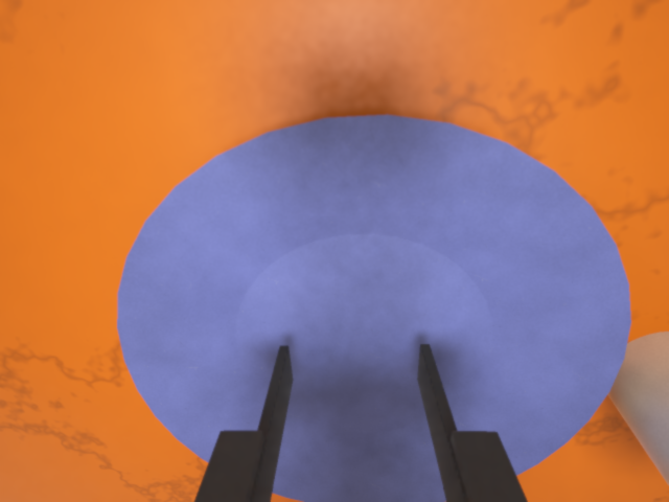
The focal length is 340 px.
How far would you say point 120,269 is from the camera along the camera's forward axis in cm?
15.8

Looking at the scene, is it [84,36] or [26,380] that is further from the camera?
[26,380]

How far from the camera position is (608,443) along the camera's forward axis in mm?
197

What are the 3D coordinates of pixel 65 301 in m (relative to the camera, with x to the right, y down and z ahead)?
(-0.135, 0.026, 0.169)

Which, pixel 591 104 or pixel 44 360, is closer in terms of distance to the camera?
pixel 591 104

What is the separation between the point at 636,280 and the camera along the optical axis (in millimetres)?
148

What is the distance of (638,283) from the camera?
149 millimetres

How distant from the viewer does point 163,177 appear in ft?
0.450

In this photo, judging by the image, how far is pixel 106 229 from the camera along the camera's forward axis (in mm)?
149

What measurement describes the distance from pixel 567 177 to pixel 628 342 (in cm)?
9.7

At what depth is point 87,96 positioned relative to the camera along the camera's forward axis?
4.91 inches

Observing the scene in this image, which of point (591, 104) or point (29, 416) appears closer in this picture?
point (591, 104)

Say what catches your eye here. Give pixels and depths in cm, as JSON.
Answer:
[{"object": "plate", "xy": [363, 296], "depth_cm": 15.4}]

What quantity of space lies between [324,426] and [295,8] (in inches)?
7.91

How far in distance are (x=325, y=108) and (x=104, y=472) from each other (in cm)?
28.4

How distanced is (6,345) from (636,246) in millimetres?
315

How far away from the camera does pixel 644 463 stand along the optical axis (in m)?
0.203

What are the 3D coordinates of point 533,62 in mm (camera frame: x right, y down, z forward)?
(67, -64, 113)
